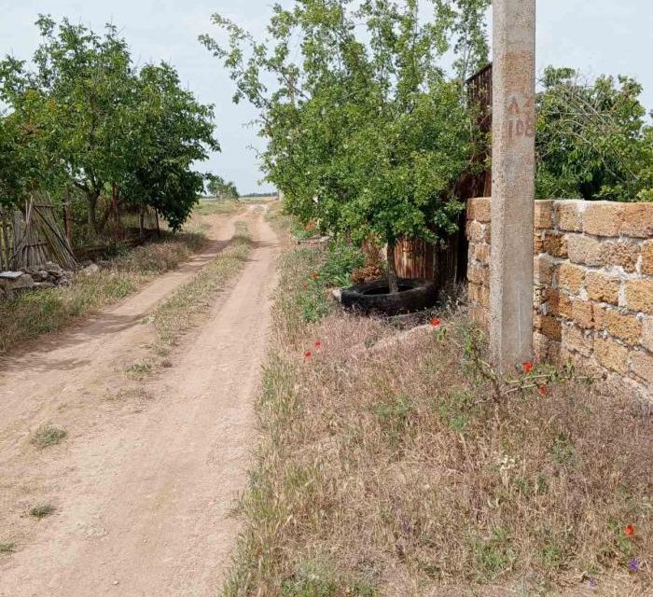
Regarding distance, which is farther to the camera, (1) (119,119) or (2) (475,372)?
(1) (119,119)

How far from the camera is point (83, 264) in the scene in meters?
17.2

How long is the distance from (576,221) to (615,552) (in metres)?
2.86

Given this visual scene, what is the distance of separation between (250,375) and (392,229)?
8.56 feet

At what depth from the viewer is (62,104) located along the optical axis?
57.0 feet

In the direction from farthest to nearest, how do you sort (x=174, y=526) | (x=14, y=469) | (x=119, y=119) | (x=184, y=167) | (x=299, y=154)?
(x=184, y=167) > (x=119, y=119) > (x=299, y=154) > (x=14, y=469) > (x=174, y=526)

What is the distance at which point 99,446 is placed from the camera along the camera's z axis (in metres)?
5.48

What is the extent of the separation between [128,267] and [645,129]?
13.3 metres

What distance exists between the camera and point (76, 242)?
19.2m

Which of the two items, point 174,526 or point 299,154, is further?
point 299,154

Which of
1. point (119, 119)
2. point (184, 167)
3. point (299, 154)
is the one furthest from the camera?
point (184, 167)

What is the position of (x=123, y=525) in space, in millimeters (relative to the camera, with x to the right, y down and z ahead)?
(-1337, 1496, 4121)

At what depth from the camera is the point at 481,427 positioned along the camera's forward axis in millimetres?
4320

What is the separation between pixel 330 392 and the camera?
5711mm

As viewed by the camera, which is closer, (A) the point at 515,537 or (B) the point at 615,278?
(A) the point at 515,537

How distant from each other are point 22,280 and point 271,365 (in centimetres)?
794

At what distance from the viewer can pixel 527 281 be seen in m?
5.26

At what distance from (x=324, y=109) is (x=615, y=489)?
25.1 ft

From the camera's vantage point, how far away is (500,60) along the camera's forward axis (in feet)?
16.7

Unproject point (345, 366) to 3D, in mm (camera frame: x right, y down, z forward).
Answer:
(191, 675, 6246)

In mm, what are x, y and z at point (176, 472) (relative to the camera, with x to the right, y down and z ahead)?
(-1178, 1369, 4922)

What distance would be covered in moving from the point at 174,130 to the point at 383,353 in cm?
1974

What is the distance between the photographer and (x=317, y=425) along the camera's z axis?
5.07m
